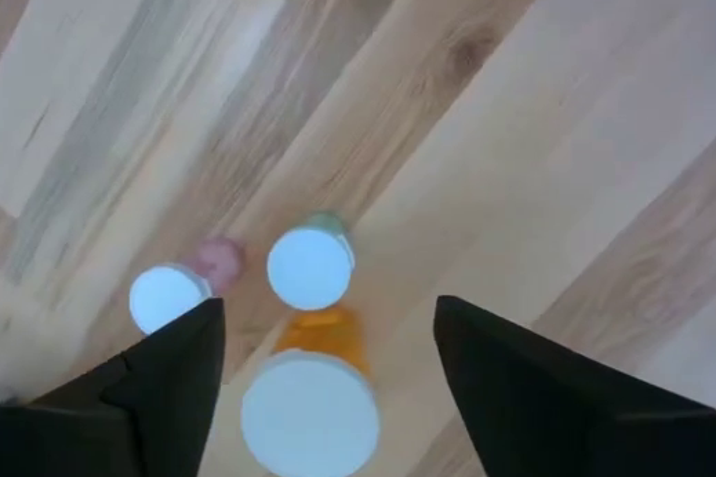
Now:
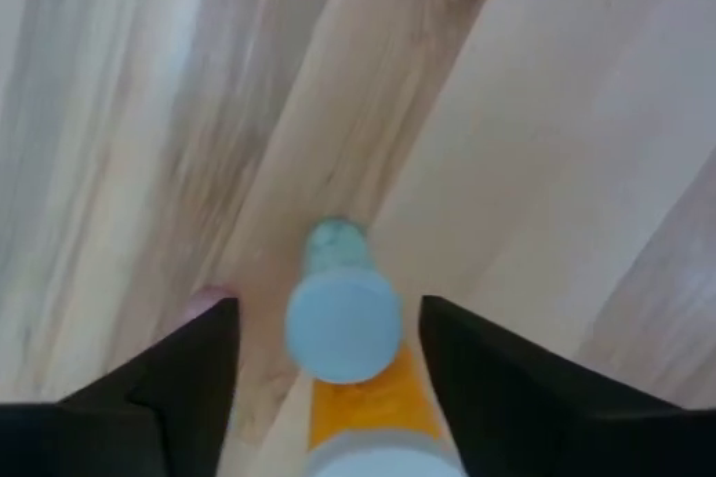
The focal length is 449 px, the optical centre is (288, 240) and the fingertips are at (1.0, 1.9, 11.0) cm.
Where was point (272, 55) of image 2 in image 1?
[307, 82]
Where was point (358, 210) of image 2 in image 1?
[347, 210]
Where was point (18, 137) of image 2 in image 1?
[106, 93]
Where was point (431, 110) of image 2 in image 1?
[417, 149]
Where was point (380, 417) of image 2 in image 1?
[322, 345]
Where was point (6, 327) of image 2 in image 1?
[50, 239]
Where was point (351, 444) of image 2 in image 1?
[296, 357]
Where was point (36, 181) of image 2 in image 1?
[109, 131]
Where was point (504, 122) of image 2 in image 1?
[472, 169]
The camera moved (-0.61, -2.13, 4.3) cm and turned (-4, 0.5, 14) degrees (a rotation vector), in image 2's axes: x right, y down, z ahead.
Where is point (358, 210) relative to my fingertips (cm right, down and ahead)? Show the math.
In image 1: (347, 210)
Lens distortion: small
Without the rotation = (347, 210) rotated by (4, -0.5, -14) degrees = (331, 166)
Disparity in y = 166 - 210 = -44 px
Pixels from centre = 166 - 240 = -74 px
Depth = (focal length * move down - pixels from centre * move ahead) / disparity = (449 * (-2.13) - (-74) * 4.3) / (-44) = (-956.37 - (-318.2)) / (-44) = -638.17 / (-44) = 14.5 cm
Right of the camera = (x - centre x) * depth / focal length = (358 - 288) * 14.5 / 449 = 2.3 cm
Down from the camera = (y - centre y) * depth / focal length = (210 - 240) * 14.5 / 449 = -1.0 cm
Offset = (right, down, depth) - fingertips = (2.3, -1.0, 14.5) - (1.0, 1.9, 11.0) = (1.3, -2.9, 3.5) cm
If I closed now, would that point be between the fingertips? no
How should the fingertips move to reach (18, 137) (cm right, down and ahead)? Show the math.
In image 1: (106, 93)
Lens distortion: small
Without the rotation = (106, 93) rotated by (4, -0.5, -14) degrees = (62, 108)
Disparity in x = 62 - 18 = 44 px
Pixels from centre = 62 - 288 = -226 px
Depth = (focal length * move right - pixels from centre * move ahead) / disparity = (449 * (-0.61) - (-226) * 4.3) / 44 = (-273.89 - (-971.8)) / 44 = 697.91 / 44 = 15.9 cm
Right of the camera = (x - centre x) * depth / focal length = (18 - 288) * 15.9 / 449 = -9.6 cm
Down from the camera = (y - centre y) * depth / focal length = (137 - 240) * 15.9 / 449 = -3.6 cm
Offset = (right, down, depth) - fingertips = (-9.6, -3.6, 15.9) - (1.0, 1.9, 11.0) = (-10.6, -5.5, 4.9) cm
If I closed now, would that point be between the fingertips? no
